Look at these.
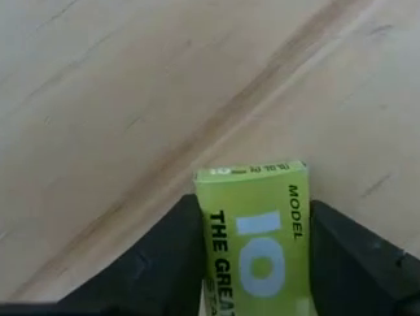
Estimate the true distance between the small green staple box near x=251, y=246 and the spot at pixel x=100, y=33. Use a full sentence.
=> In the real scene, the small green staple box near x=251, y=246 and the spot at pixel x=100, y=33 are separated by 2 inches, point to point.
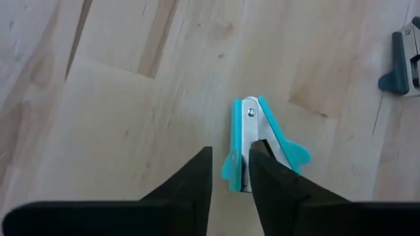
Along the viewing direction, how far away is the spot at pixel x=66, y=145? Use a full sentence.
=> The estimated depth of the spot at pixel x=66, y=145 from the camera is 4 inches.
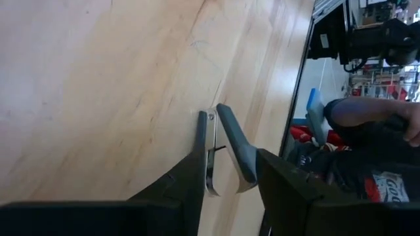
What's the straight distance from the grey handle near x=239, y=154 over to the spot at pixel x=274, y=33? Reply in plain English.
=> Straight-line distance, the grey handle near x=239, y=154 to the spot at pixel x=274, y=33: 6 inches.
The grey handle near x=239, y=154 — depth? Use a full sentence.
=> Looking through the camera, the grey handle near x=239, y=154 is about 4 inches away.
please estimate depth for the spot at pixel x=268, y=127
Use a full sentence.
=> The camera depth at the spot at pixel x=268, y=127 is 8 inches.
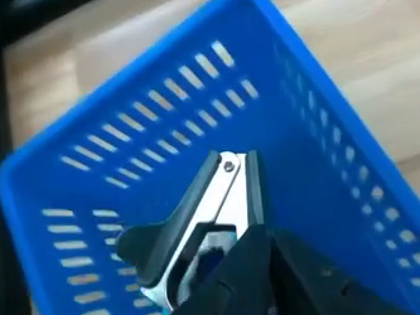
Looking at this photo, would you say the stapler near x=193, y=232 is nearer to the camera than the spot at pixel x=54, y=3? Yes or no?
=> Yes.
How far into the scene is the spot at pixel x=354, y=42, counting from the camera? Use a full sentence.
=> Along the camera's viewing axis, the spot at pixel x=354, y=42 is 6 inches out.
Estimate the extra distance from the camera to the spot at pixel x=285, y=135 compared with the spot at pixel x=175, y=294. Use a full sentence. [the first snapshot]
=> The depth offset of the spot at pixel x=285, y=135 relative to the spot at pixel x=175, y=294 is 1 inch.
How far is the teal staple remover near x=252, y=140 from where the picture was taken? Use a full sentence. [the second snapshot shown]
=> The distance between the camera and the teal staple remover near x=252, y=140 comes out to 4 inches.
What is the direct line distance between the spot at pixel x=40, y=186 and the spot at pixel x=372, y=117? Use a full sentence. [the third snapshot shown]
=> The distance of the spot at pixel x=40, y=186 from the spot at pixel x=372, y=117 is about 25 inches.
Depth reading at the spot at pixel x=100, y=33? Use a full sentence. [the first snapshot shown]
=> The camera sees the spot at pixel x=100, y=33 at a depth of 3 inches.
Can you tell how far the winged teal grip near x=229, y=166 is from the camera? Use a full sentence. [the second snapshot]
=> The distance between the camera and the winged teal grip near x=229, y=166 comes out to 5 inches.
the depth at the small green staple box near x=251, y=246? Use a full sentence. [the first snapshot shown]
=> The range from the camera to the small green staple box near x=251, y=246 is 3 inches.
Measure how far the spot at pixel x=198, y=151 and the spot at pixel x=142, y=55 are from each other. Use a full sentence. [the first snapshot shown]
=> The spot at pixel x=198, y=151 and the spot at pixel x=142, y=55 sit about 1 inch from each other.
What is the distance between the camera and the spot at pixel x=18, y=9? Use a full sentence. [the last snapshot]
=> The camera depth at the spot at pixel x=18, y=9 is 9 inches.
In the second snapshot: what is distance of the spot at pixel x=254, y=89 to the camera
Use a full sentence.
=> The spot at pixel x=254, y=89 appears at a camera distance of 5 inches.
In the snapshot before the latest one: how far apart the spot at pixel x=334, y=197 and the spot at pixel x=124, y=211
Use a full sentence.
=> The spot at pixel x=124, y=211 lies at a distance from the spot at pixel x=334, y=197 of about 2 inches.
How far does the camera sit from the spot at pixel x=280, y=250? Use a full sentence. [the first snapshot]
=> The range from the camera to the spot at pixel x=280, y=250 is 3 inches.
